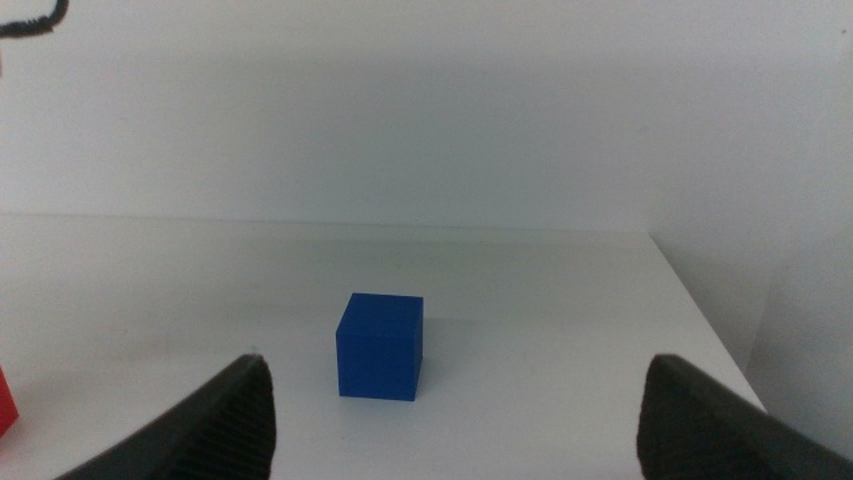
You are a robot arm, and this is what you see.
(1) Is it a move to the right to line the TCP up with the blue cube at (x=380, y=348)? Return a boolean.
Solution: false
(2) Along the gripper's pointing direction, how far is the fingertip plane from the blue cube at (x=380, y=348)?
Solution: Close to 230 mm.
